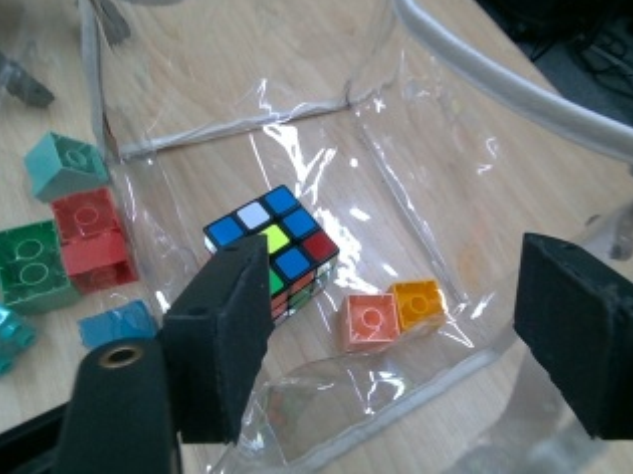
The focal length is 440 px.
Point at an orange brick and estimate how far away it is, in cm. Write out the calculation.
Position in the image: (420, 302)
Edges: (413, 281), (422, 320)
Apparent size = √((422 − 413)² + (320 − 281)²) = 40 px
Actual size ≈ 2.6 cm
Distance from the camera = focal length × actual size ÷ apparent size = 440 × 2.6 ÷ 40 = 28.6 cm
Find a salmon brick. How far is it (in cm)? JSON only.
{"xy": [370, 322], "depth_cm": 27.2}
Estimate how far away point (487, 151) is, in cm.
40.2
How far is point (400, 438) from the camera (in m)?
0.26
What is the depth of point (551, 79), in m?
1.62
